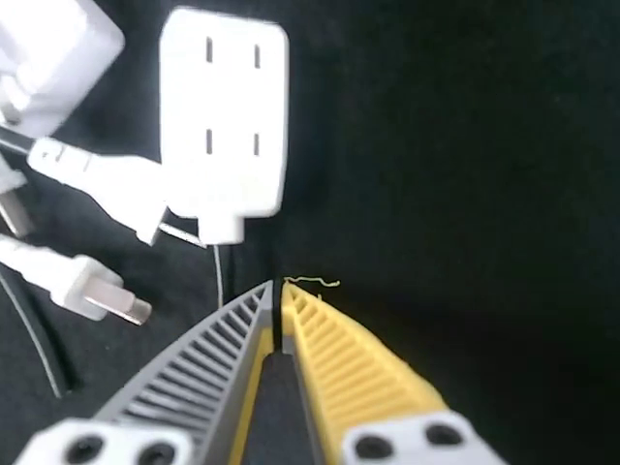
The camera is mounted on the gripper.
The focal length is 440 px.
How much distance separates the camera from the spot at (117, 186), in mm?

about 121mm

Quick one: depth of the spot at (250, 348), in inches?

about 4.0in

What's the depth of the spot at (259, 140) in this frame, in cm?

about 11.0cm

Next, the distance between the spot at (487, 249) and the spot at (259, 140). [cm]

about 6.9cm

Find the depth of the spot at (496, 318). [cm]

about 12.2cm

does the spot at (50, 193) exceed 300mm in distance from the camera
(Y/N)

N

